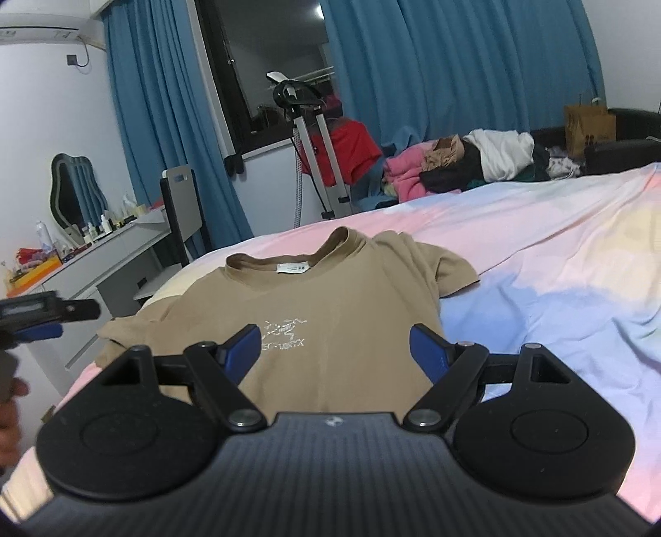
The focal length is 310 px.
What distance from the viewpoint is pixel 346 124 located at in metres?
1.20

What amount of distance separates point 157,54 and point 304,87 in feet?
3.90

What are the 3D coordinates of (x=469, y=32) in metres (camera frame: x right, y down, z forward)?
(0.706, -1.170, 1.169)

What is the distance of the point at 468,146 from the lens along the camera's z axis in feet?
3.56

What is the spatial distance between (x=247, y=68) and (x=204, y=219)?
1003 mm

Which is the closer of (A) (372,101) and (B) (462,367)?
(B) (462,367)

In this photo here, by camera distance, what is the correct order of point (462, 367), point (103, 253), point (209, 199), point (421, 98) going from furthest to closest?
point (209, 199)
point (421, 98)
point (103, 253)
point (462, 367)

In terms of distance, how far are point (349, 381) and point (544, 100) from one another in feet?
5.90

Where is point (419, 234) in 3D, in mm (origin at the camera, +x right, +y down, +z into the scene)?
(127, -33, 447)

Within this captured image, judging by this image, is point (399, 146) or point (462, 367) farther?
point (399, 146)

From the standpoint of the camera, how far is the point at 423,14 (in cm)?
116.7

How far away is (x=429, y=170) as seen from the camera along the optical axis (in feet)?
3.87

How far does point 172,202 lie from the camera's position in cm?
120.3

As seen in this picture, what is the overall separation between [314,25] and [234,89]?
0.64 m

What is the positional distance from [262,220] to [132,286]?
3.053 feet

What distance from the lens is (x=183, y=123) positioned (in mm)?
1529

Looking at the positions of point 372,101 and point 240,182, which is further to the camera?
point 240,182

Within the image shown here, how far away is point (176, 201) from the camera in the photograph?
1253mm

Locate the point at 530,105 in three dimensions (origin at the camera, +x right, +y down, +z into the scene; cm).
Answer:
(106.4, -82.2, 127.1)

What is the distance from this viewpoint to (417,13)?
3.831ft

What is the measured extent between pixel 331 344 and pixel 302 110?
0.97 metres

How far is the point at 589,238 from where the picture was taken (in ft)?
1.10

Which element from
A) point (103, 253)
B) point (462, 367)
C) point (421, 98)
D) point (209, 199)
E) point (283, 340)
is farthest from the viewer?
point (209, 199)
